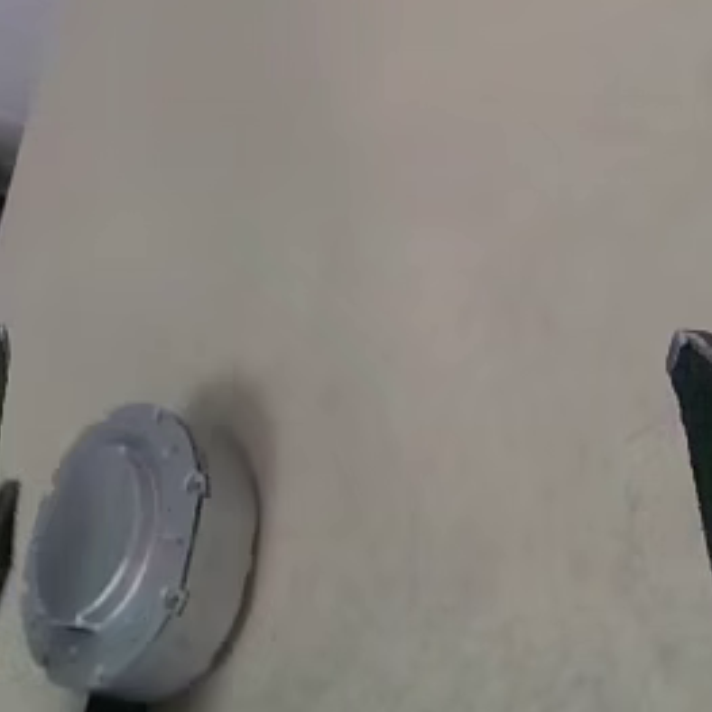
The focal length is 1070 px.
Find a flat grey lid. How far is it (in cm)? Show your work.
Pixel: (120, 548)
Edges: (101, 694), (181, 415)
Span in the image = √((181 - 101)² + (694 - 415)²) = 290 px
Physical span ≈ 8.1 cm
Distance from the camera = focal length × physical span / span in the image = 1070 × 8.1 / 290 = 29.9 cm
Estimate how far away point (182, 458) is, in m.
0.31
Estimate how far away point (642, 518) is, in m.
0.20
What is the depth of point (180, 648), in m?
0.29
